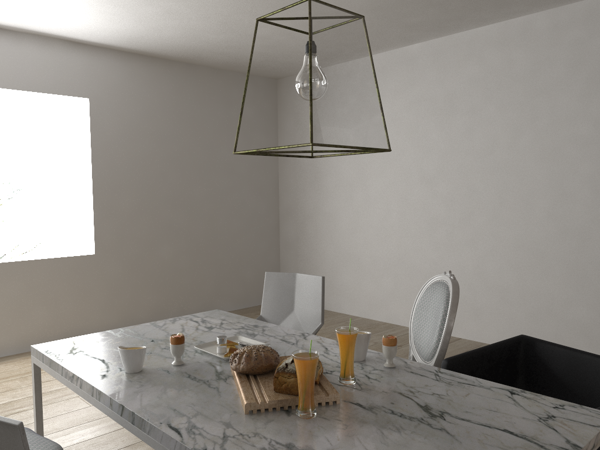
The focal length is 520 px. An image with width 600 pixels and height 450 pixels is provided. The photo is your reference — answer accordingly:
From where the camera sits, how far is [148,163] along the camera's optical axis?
4550 millimetres

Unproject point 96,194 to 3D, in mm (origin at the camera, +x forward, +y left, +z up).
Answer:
(4241, 1662, 246)

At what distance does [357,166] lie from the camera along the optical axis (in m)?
4.78

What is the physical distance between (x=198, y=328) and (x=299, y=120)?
11.3 ft

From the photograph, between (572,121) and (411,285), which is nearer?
(572,121)

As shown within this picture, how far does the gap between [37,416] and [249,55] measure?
3.42m

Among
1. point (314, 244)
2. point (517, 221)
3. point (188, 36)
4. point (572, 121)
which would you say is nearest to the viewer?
point (572, 121)

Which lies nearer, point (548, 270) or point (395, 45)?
point (548, 270)

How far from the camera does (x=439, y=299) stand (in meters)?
2.09

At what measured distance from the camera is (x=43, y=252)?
4.36 meters

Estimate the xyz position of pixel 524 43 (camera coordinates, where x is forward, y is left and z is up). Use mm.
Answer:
(3629, -1569, 1267)

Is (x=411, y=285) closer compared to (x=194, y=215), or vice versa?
(x=411, y=285)

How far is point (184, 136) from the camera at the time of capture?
4.78 meters

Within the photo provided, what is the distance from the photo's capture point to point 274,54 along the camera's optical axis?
4.54 metres

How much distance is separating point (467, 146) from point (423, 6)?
112 centimetres

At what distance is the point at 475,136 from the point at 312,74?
301 centimetres

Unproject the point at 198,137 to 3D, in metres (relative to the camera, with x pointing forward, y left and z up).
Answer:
(4.89, 0.96, 0.82)

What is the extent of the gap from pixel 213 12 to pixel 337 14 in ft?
7.96

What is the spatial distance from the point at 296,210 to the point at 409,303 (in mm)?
1611

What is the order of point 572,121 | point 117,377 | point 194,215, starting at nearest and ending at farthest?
point 117,377 < point 572,121 < point 194,215

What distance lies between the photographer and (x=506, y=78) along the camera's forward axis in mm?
3736

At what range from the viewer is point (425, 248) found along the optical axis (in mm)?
4303

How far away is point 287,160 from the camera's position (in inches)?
215
